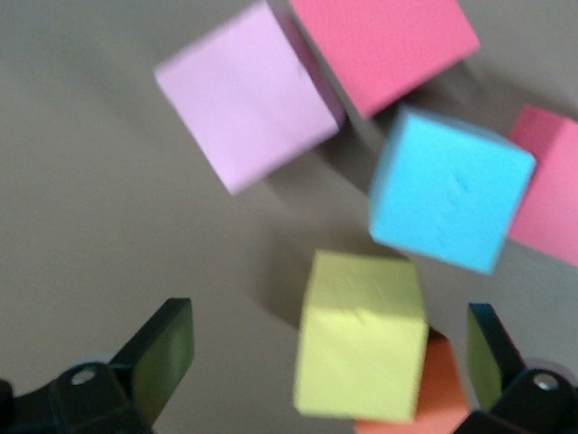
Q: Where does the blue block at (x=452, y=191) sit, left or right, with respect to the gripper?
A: Right
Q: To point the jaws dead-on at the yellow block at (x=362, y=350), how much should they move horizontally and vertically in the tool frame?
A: Right 1.2 cm; down 4.0 cm
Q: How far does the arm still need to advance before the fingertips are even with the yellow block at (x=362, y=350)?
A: Approximately 5.8 cm
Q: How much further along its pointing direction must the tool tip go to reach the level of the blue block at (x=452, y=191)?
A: Approximately 4.8 cm
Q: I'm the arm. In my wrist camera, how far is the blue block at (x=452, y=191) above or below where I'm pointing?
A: Up 4.0 cm
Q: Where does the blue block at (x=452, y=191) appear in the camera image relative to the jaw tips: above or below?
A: Above
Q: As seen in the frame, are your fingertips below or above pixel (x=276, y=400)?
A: Above
